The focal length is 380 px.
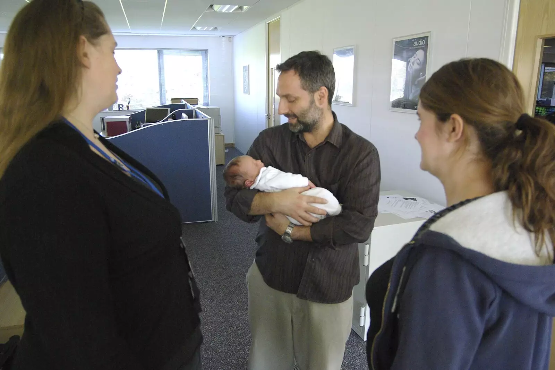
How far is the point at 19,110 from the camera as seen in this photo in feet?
2.59

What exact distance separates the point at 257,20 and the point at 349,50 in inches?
142

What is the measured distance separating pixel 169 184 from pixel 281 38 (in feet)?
10.5

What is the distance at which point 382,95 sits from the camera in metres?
3.47

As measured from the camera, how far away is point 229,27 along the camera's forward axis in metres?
7.98

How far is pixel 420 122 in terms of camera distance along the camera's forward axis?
916 mm

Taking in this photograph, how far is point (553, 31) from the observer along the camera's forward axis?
2020 mm

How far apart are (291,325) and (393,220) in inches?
41.6

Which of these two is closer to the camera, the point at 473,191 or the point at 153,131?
the point at 473,191

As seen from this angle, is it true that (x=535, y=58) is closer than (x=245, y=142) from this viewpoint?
Yes

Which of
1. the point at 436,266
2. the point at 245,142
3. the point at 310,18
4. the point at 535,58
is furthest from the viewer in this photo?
the point at 245,142

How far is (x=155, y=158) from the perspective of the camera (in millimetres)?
4270

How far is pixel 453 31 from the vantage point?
2.62 metres

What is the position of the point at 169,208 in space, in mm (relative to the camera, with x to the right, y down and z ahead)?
(-273, 60, 961)

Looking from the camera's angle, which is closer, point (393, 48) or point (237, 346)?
point (237, 346)

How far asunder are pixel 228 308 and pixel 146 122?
4.02 metres

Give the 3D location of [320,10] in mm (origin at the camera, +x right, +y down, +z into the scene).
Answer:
(525, -2136, 4664)

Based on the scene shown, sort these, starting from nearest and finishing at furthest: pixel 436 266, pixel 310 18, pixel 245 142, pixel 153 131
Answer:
pixel 436 266 < pixel 153 131 < pixel 310 18 < pixel 245 142

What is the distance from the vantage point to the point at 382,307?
2.88 feet

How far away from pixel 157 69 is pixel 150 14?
3162mm

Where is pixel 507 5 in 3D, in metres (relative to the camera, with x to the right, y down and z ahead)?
(1.34, -1.05, 2.22)

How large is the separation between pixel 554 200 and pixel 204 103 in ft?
31.8

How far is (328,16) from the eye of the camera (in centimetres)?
447
